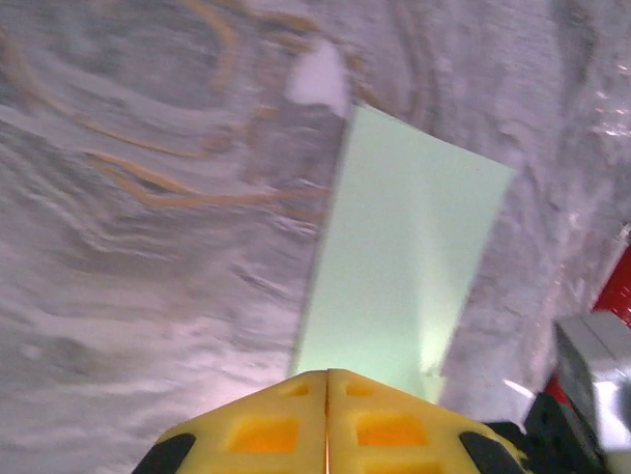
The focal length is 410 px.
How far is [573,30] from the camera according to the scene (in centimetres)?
20.2

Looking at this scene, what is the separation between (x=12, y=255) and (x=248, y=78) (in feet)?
0.193

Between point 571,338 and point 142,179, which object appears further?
point 571,338

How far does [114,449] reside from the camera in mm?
96

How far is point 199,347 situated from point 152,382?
0.013m

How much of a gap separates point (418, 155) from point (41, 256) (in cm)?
11.6

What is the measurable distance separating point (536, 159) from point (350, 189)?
0.144 metres

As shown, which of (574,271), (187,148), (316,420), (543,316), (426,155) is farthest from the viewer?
(574,271)

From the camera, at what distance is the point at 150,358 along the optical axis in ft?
0.315

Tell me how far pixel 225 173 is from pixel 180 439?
2.23 inches

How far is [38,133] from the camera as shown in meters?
0.070

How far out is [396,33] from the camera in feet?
0.393

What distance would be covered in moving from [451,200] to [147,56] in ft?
0.420

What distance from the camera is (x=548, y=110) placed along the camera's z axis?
20.9 cm

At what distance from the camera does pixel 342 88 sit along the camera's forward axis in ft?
0.368

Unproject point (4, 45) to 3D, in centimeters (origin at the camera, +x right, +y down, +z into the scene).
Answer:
(-4.9, -3.0, 6.4)

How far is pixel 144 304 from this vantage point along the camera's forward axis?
0.299ft

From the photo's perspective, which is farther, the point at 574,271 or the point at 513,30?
the point at 574,271

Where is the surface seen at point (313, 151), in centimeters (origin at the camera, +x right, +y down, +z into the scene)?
(-0.1, -2.3, 11.2)

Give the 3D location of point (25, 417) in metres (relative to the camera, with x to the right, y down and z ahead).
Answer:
(-0.058, 0.036, 0.081)

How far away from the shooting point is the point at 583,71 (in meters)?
0.227

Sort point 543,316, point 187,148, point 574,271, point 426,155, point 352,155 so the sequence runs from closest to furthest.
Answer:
point 187,148, point 352,155, point 426,155, point 543,316, point 574,271

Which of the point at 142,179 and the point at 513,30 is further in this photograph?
the point at 513,30
